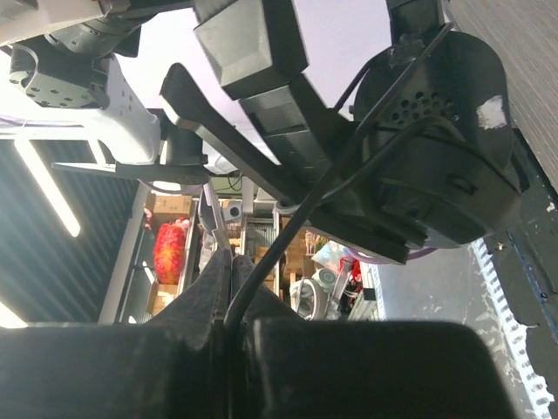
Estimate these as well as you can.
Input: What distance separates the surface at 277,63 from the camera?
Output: About 10.3 centimetres.
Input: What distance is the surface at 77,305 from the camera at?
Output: About 356.6 centimetres.
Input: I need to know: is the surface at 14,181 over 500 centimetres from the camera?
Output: No.
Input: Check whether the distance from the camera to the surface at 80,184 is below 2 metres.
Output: No.
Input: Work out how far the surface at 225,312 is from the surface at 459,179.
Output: About 9.4 centimetres.
